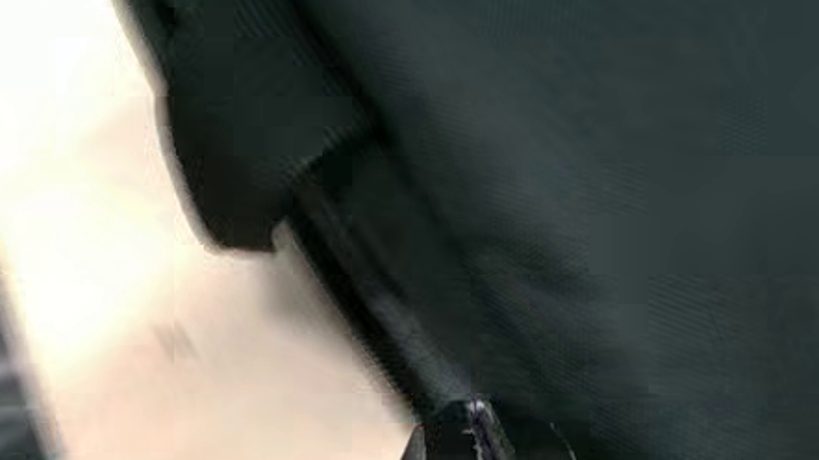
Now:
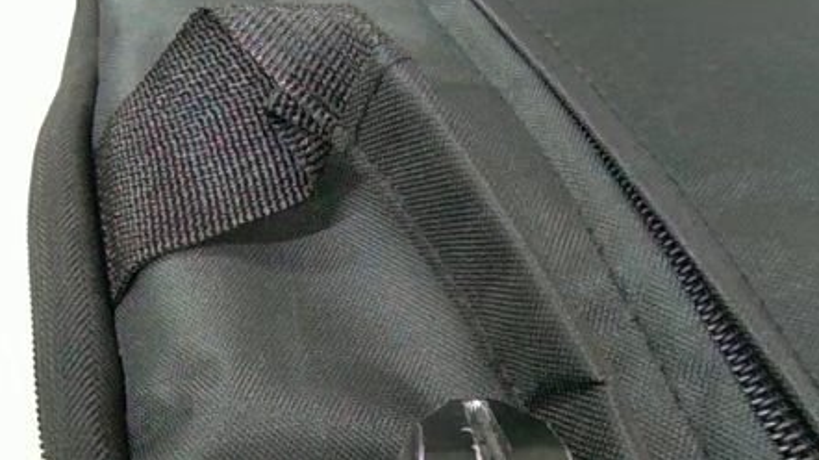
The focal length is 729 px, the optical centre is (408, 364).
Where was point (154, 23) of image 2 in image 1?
out of view
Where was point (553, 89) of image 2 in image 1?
out of view
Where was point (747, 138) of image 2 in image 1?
out of view
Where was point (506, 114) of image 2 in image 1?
out of view
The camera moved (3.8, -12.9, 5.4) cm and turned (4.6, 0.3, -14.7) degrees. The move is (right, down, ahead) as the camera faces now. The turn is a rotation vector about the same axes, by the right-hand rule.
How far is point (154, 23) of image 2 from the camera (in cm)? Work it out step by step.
In image 1: out of view, so can't triangulate
Depth by eye ≈ 15.4 cm
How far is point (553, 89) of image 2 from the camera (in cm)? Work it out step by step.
In image 1: out of view, so can't triangulate
Depth by eye ≈ 12.4 cm
